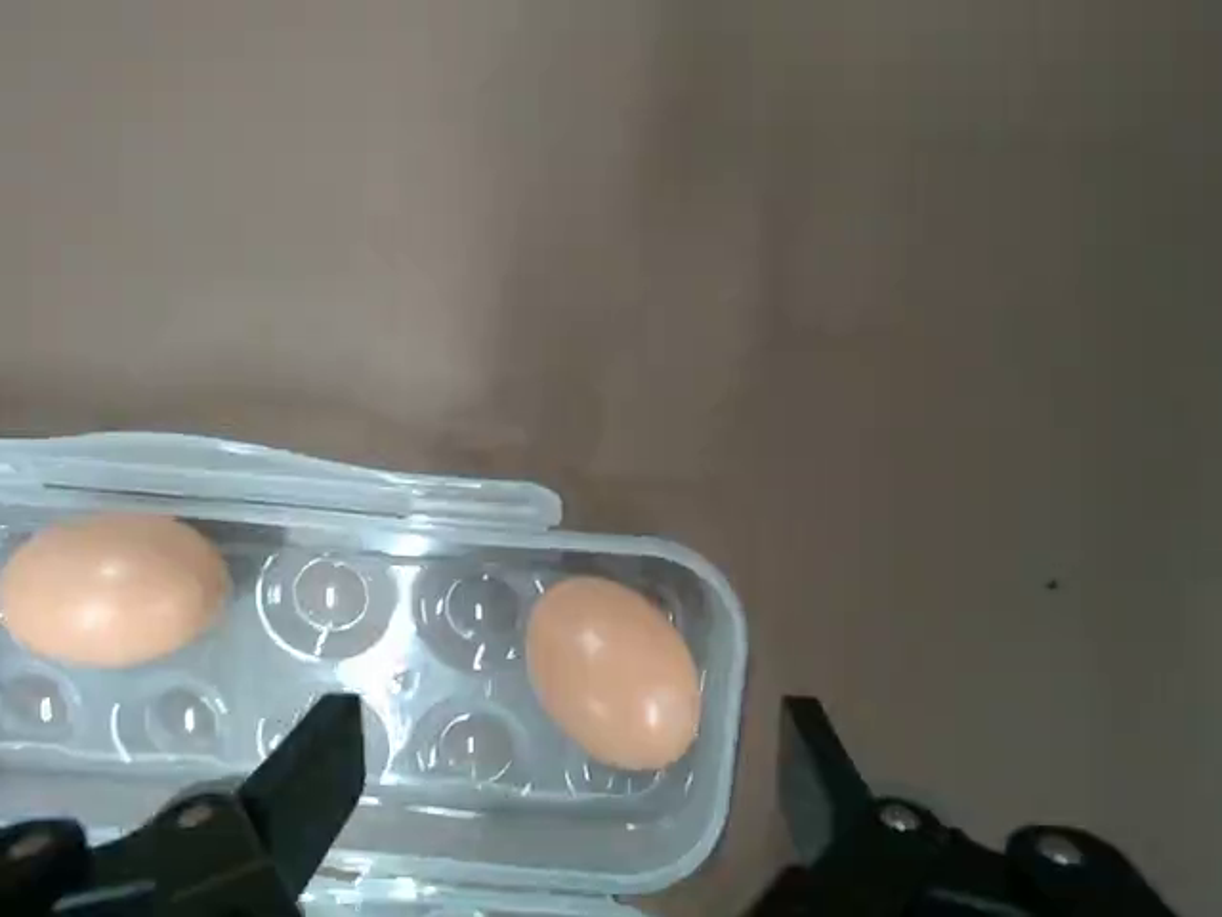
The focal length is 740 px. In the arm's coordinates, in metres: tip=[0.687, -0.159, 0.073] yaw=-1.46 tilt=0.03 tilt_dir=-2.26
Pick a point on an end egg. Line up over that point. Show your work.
End egg: pixel (611, 671)
Spot straight below the gripper: (582, 641)
Gap right in the image ≈ 0.008 m
Gap up in the image ≈ -0.008 m
Image right, in the arm's axes = (cos(yaw), sin(yaw)) = (cos(-1.46), sin(-1.46)) = (0.111, -0.994)
Image up, in the arm's axes = (-sin(yaw), cos(yaw)) = (0.994, 0.111)
Move = gap right * image right + gap up * image up = 0.008 * (0.111, -0.994) + (-0.008) * (0.994, 0.111) = (-0.007, -0.009) m
New position = tip + move = (0.687, -0.159) + (-0.007, -0.009) = (0.680, -0.168) m
Length of the move = sqrt((-0.007)^2 + (-0.009)^2) = 0.011 m
Lined up already (within 0.02 m)? 0.011 < 0.02, so yes
